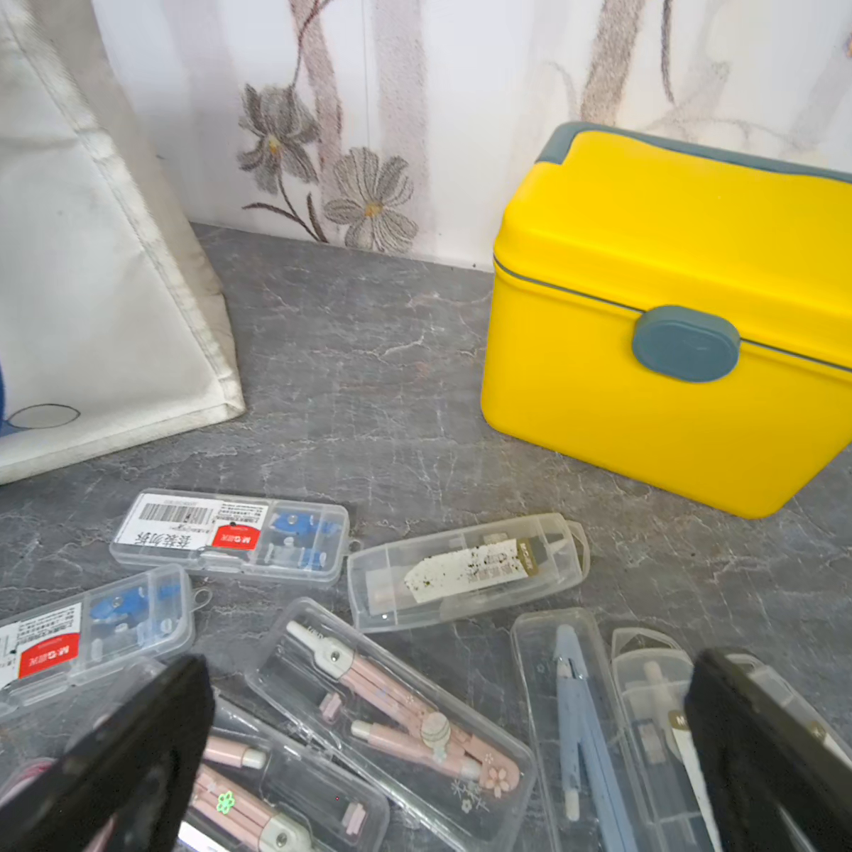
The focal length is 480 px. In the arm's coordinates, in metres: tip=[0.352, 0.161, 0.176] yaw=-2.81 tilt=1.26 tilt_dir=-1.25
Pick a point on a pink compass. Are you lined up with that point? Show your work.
Pink compass: pixel (392, 708)
Going straight down, the gripper lands at: (432, 824)
Gap right in the image ≈ -0.020 m
Gap up in the image ≈ 0.040 m
Image right, in the arm's axes = (cos(yaw), sin(yaw)) = (cos(-2.81), sin(-2.81)) = (-0.946, -0.326)
Image up, in the arm's axes = (-sin(yaw), cos(yaw)) = (0.326, -0.946)
Move = gap right × image right + gap up × image up = -0.020 × (-0.946, -0.326) + 0.040 × (0.326, -0.946) = (0.032, -0.031) m
Target = tip + move = (0.352, 0.161) + (0.032, -0.031) = (0.384, 0.130) m
Length of the move = √(0.032² + (-0.031)²) = 0.045 m
Lined up (within 0.02 m)? 0.045 ≥ 0.02, so no
